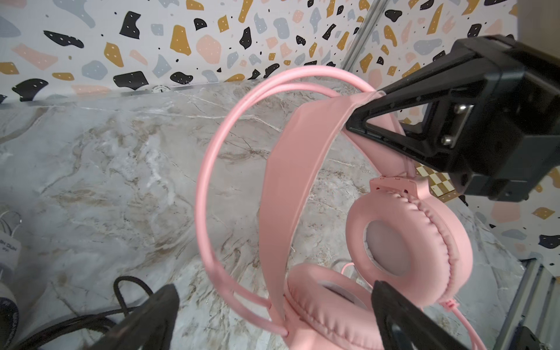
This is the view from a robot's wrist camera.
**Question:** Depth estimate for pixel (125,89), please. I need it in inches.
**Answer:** The camera is 16.4in from pixel (125,89).

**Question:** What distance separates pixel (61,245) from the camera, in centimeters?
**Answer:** I'd estimate 25.1cm.

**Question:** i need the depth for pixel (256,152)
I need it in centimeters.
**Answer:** Somewhere near 40.9cm.

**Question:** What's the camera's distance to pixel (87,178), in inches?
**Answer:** 11.7in or so.

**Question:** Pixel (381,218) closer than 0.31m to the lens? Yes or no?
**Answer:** Yes

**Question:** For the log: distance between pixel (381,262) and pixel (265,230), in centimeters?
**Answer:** About 13.3cm, straight-line.

